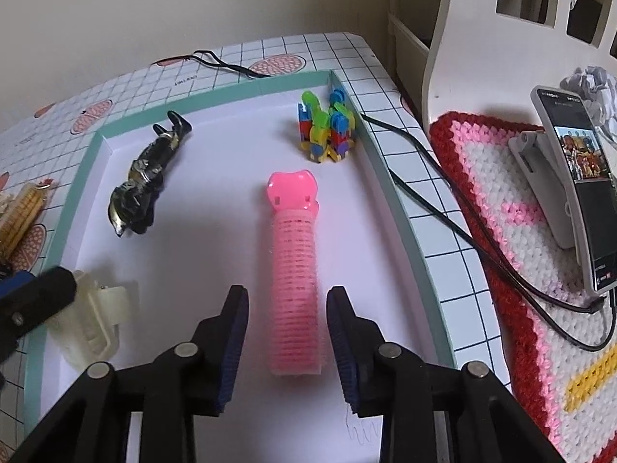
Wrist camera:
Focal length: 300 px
From the image, the width of the pink roller located at (295, 277) is estimated at 22mm.
Measured from the camera, the pink roller located at (295, 277) is 136mm away.
